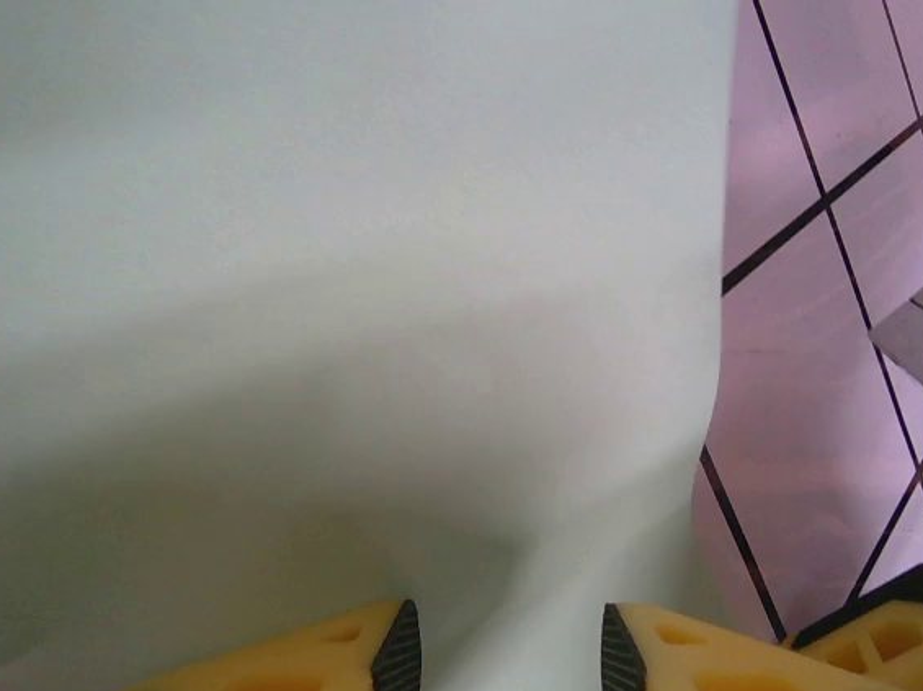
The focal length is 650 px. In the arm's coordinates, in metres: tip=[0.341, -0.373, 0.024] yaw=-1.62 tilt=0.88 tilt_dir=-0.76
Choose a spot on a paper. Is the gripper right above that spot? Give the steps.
Paper: at (342, 294)
Where the gripper would land: (454, 617)
Error right in the picture ~ -0.021 m
Error up in the picture ~ 0.050 m
Picture right, in the arm's axes = (cos(yaw), sin(yaw)) = (cos(-1.62), sin(-1.62)) = (-0.049, -0.999)
Picture up, in the arm's axes = (-sin(yaw), cos(yaw)) = (0.999, -0.049)
Move = error right * picture right + error up * picture up = -0.021 * (-0.049, -0.999) + 0.050 * (0.999, -0.049) = (0.051, 0.019) m
New position = tip + move = (0.341, -0.373) + (0.051, 0.019) = (0.392, -0.354) m
Length of the move = sqrt(0.051**2 + 0.019**2) = 0.054 m
Lined up (within 0.02 m)? 0.054 >= 0.02, so no
